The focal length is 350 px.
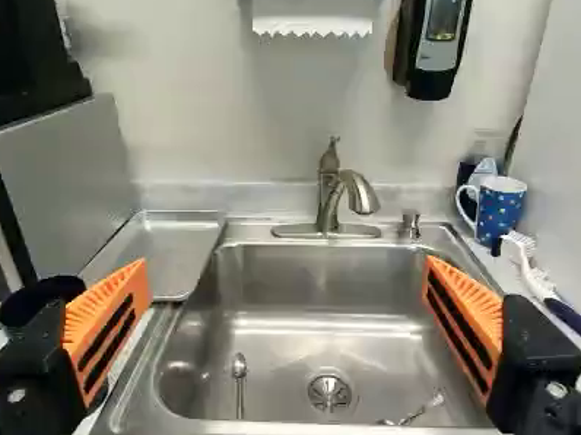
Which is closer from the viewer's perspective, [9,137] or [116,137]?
[9,137]

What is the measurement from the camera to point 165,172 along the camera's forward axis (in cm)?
90.0

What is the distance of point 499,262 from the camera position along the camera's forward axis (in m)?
0.787

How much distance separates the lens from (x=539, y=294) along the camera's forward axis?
68.5cm

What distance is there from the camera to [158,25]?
0.729m

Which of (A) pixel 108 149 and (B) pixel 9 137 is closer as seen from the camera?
(B) pixel 9 137

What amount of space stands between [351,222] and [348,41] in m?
0.430

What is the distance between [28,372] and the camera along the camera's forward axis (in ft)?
0.352

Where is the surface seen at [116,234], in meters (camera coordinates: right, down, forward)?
(-0.401, 0.038, 0.797)

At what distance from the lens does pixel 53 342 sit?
0.117 meters

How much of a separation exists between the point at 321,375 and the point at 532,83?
0.768 metres

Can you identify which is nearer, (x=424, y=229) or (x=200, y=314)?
(x=200, y=314)

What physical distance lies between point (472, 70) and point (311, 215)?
50.3 cm

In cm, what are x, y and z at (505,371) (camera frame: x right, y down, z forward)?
(7.1, 5.0, 12.0)

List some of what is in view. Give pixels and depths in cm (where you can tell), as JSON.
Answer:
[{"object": "steel sink", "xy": [314, 313], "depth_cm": 87.1}, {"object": "faucet", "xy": [343, 189]}, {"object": "shallow metal tray", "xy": [174, 250], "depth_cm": 78.6}, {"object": "brush", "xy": [577, 317], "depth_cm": 61.1}, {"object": "blue dotted mug", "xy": [498, 208], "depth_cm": 76.3}]

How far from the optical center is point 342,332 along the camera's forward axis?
2.807ft

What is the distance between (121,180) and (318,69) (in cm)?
52.7

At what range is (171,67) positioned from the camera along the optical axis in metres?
0.773
